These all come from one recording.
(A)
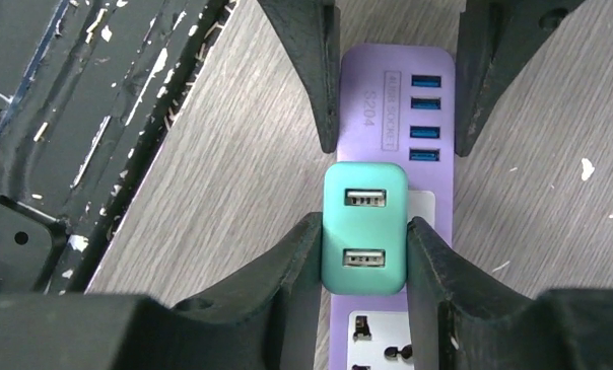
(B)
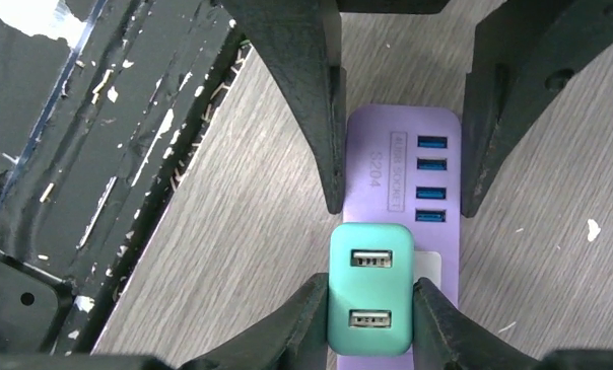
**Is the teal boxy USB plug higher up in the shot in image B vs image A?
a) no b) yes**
a

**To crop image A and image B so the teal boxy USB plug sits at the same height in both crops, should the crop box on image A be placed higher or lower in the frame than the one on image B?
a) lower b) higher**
b

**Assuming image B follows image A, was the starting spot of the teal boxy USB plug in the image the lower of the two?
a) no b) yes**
a

